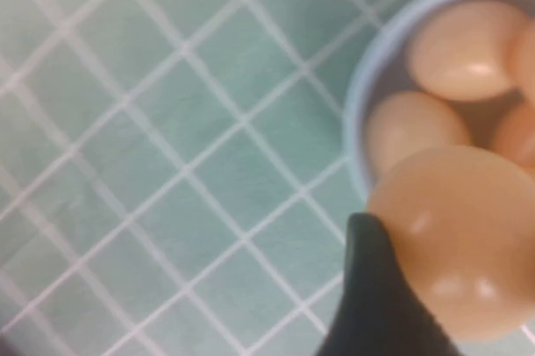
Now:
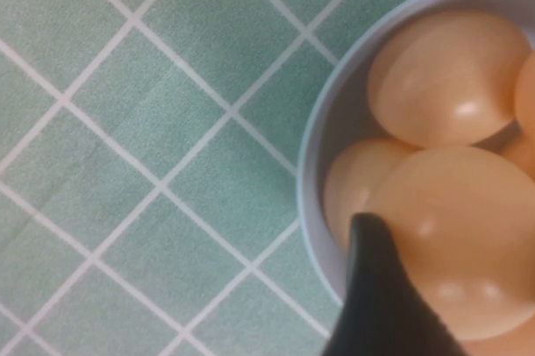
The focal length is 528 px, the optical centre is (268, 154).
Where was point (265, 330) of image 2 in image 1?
[307, 245]
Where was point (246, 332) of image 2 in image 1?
[293, 245]
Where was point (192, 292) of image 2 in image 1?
[255, 207]
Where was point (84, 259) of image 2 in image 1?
[178, 171]
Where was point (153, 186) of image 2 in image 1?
[237, 120]
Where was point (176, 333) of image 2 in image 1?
[237, 239]
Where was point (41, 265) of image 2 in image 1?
[147, 170]
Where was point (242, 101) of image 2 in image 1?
[312, 62]
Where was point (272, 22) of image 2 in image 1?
[343, 5]
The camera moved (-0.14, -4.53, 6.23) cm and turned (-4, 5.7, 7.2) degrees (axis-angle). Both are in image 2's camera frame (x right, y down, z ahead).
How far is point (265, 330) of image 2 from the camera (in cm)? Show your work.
Match in image 1: (307, 245)
Lens distortion: small
Corrected for the turn = (307, 245) rotated by (4, -5.7, -7.2) degrees = (263, 205)
Disparity in y = 205 - 330 = -125 px
Pixels from centre = 205 - 154 = 51 px
Depth = (focal length × move down - pixels from centre × move ahead) / disparity = (528 × (-4.53) - 51 × 6.23) / (-125) = (-2391.84 - 317.73) / (-125) = -2709.57 / (-125) = 21.7 cm
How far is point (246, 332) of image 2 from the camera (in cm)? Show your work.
Match in image 1: (293, 245)
Lens distortion: small
Corrected for the turn = (293, 245) rotated by (4, -5.7, -7.2) degrees = (249, 207)
Disparity in y = 207 - 332 = -125 px
Pixels from centre = 207 - 154 = 53 px
Depth = (focal length × move down - pixels from centre × move ahead) / disparity = (528 × (-4.53) - 53 × 6.23) / (-125) = (-2391.84 - 330.19) / (-125) = -2722.03 / (-125) = 21.8 cm
